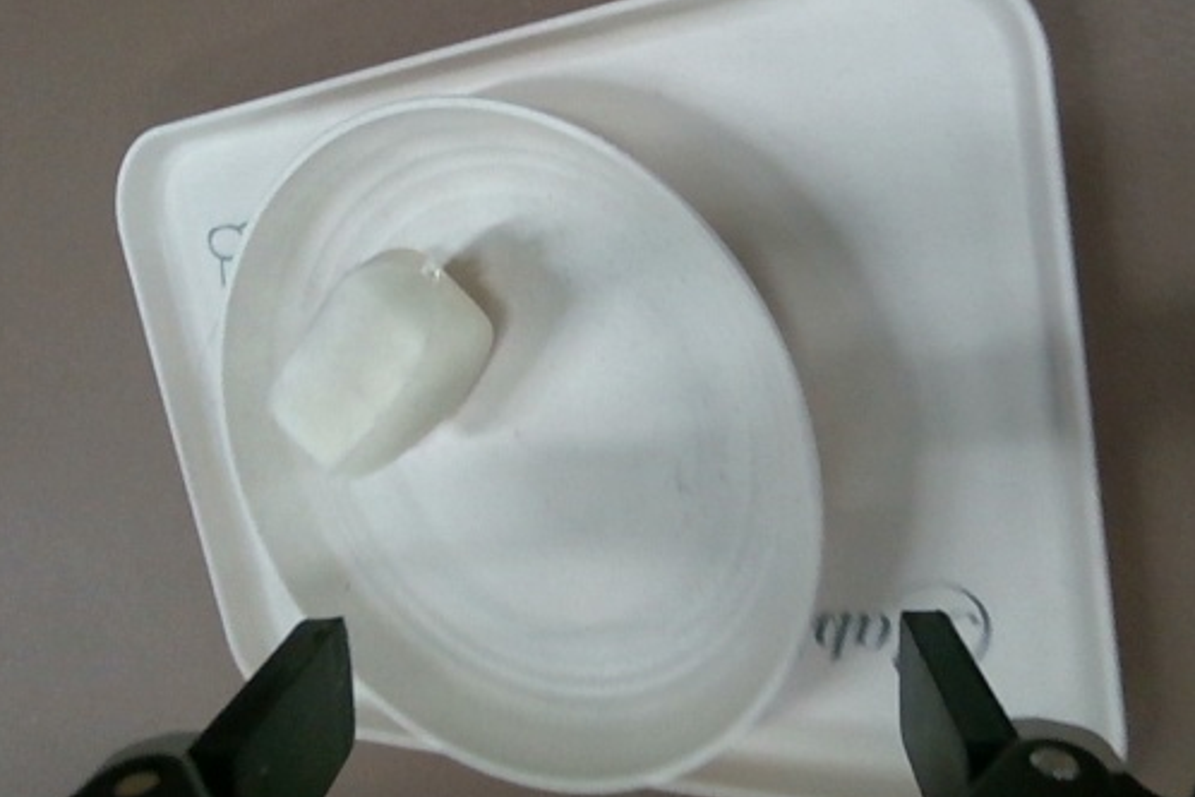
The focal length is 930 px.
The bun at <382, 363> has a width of six centimetres.
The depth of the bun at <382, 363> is twenty-four centimetres.
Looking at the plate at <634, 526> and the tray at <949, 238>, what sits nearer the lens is the tray.
